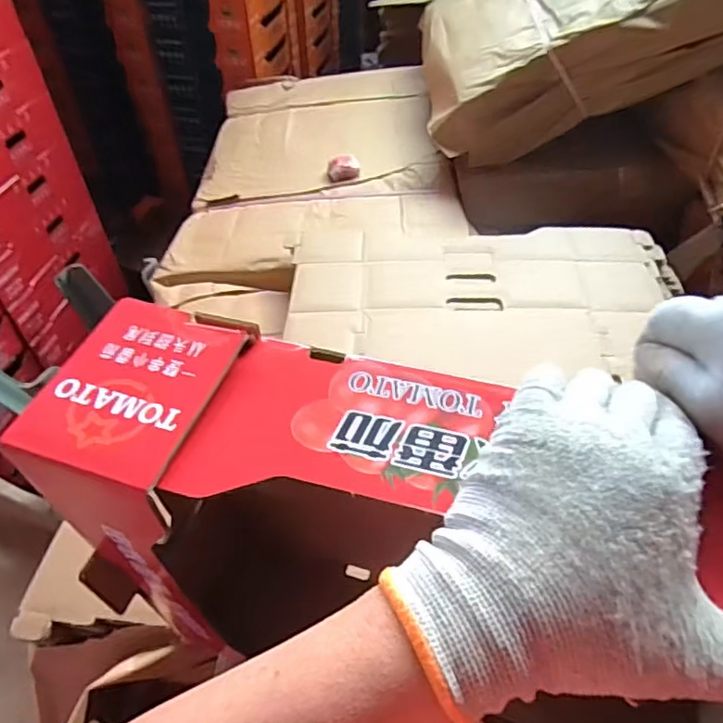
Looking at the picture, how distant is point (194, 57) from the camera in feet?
5.011

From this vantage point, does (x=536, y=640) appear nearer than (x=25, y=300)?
Yes

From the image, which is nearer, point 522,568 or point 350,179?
point 522,568

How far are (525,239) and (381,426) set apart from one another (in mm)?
636

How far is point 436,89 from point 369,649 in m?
1.094

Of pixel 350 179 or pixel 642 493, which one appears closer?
pixel 642 493

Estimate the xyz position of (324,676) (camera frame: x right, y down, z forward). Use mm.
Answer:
(-12, 100, 188)

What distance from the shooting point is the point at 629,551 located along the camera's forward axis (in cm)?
18.8

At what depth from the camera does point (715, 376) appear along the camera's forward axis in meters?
0.237

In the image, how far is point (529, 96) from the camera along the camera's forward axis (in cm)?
92.7

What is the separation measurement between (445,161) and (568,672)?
96.8cm

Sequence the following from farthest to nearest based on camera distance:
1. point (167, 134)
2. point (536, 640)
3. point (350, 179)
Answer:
point (167, 134), point (350, 179), point (536, 640)

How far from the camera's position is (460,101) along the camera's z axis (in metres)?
0.967

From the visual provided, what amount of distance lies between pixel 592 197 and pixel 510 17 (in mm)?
350

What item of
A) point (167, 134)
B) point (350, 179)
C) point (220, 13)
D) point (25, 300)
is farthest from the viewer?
point (167, 134)

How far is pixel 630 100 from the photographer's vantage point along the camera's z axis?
0.973 meters

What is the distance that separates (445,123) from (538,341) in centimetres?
49.2

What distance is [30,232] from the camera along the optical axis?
124.7 centimetres

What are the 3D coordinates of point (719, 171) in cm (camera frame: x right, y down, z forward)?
(54.3, -28.7, 89.4)

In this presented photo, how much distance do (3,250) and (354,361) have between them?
116.4 centimetres

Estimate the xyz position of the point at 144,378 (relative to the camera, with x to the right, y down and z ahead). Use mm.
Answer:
(-105, 8, 285)

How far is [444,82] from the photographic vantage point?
1046 millimetres

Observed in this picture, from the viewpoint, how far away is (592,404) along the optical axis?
23.4cm
